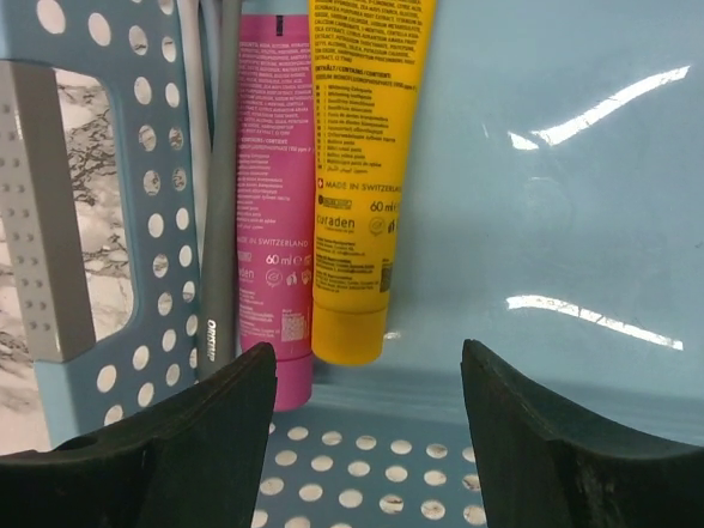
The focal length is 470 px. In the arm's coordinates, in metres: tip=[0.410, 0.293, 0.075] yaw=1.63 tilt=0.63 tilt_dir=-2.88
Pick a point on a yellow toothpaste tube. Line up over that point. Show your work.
Yellow toothpaste tube: pixel (368, 42)
Where the gripper would land: (383, 322)
Offset right in the picture ≈ -0.002 m
Offset up in the picture ≈ 0.096 m
Picture right, in the arm's axes = (cos(yaw), sin(yaw)) = (cos(1.63), sin(1.63)) = (-0.059, 0.998)
Picture up, in the arm's axes = (-sin(yaw), cos(yaw)) = (-0.998, -0.059)
Move = offset right × picture right + offset up × picture up = -0.002 × (-0.059, 0.998) + 0.096 × (-0.998, -0.059) = (-0.096, -0.008) m
New position = tip + move = (0.410, 0.293) + (-0.096, -0.008) = (0.314, 0.285) m
Distance to move = √((-0.096)² + (-0.008)²) = 0.096 m
Lined up to begin with (within 0.02 m)? 0.096 ≥ 0.02, so no
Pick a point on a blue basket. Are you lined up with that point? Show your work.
Blue basket: pixel (583, 210)
Where the gripper would land: (383, 322)
Offset right in the picture ≈ 0.074 m
Offset up in the picture ≈ 0.040 m
Picture right, in the arm's axes = (cos(yaw), sin(yaw)) = (cos(1.63), sin(1.63)) = (-0.059, 0.998)
Picture up, in the arm's axes = (-sin(yaw), cos(yaw)) = (-0.998, -0.059)
Move = offset right × picture right + offset up × picture up = 0.074 × (-0.059, 0.998) + 0.040 × (-0.998, -0.059) = (-0.044, 0.071) m
New position = tip + move = (0.410, 0.293) + (-0.044, 0.071) = (0.366, 0.364) m
Distance to move = √((-0.044)² + 0.071²) = 0.084 m
Lined up (within 0.02 m)? 0.084 ≥ 0.02, so no
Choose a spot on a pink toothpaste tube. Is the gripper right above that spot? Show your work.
Pink toothpaste tube: pixel (275, 150)
Where the gripper would land: (383, 322)
Offset right in the picture ≈ -0.038 m
Offset up in the picture ≈ 0.063 m
Picture right, in the arm's axes = (cos(yaw), sin(yaw)) = (cos(1.63), sin(1.63)) = (-0.059, 0.998)
Picture up, in the arm's axes = (-sin(yaw), cos(yaw)) = (-0.998, -0.059)
Move = offset right × picture right + offset up × picture up = -0.038 × (-0.059, 0.998) + 0.063 × (-0.998, -0.059) = (-0.061, -0.042) m
New position = tip + move = (0.410, 0.293) + (-0.061, -0.042) = (0.349, 0.251) m
Distance to move = √((-0.061)² + (-0.042)²) = 0.074 m
Lined up (within 0.02 m)? 0.074 ≥ 0.02, so no
